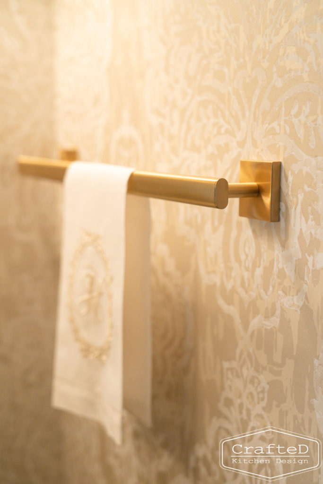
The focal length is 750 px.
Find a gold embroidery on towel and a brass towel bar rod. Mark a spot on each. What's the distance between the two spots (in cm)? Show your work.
Gold embroidery on towel: pixel (90, 298), depth ≈ 74.9 cm
Brass towel bar rod: pixel (164, 184), depth ≈ 62.8 cm
Offset in the image plane ≈ 12.7 cm
Depth offset = 74.9 - 62.8 = 12.1 cm
Total distance = sqrt(offset in the image plane^2 + depth offset^2) = sqrt(12.7^2 + 12.1^2) = 17.5 cm
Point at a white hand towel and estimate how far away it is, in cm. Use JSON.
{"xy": [104, 299], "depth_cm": 73.2}
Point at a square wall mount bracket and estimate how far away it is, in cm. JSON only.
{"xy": [265, 189], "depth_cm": 61.7}
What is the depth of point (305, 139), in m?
0.59
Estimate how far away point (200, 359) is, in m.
0.72
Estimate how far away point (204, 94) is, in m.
0.68
